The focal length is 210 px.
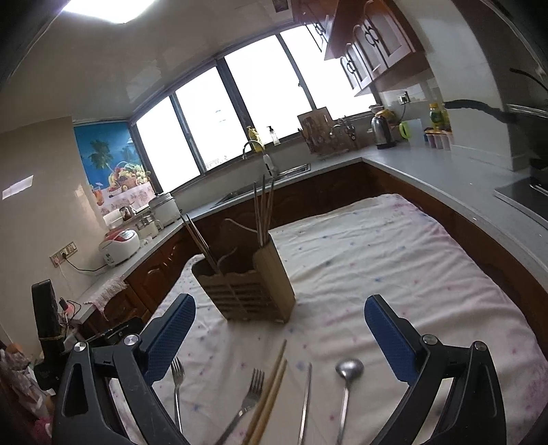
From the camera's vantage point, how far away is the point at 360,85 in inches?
47.79

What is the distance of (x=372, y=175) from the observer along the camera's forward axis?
1.115 metres

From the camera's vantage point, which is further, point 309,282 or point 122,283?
point 122,283

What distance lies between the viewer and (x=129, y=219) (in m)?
1.565

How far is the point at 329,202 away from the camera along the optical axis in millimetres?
1357

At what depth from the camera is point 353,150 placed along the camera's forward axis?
59.67 inches

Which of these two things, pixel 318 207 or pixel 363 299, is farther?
pixel 318 207

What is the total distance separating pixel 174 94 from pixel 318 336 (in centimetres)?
256.5

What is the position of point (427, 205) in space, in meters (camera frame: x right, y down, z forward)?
(0.447, -0.088, 0.511)

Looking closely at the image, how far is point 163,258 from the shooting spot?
4.247ft

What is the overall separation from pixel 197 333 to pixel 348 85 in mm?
2177

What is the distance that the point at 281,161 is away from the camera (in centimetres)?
184.3

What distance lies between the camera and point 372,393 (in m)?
0.172

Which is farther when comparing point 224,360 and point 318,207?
point 318,207

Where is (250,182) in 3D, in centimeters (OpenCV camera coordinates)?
(-26.2, -49.7, 196.9)

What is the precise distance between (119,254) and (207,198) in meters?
1.142

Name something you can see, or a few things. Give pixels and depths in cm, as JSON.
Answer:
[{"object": "metal spoon", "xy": [348, 377], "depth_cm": 20.5}, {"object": "fork", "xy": [177, 387], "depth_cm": 26.2}]

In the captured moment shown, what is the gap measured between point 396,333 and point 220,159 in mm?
2253
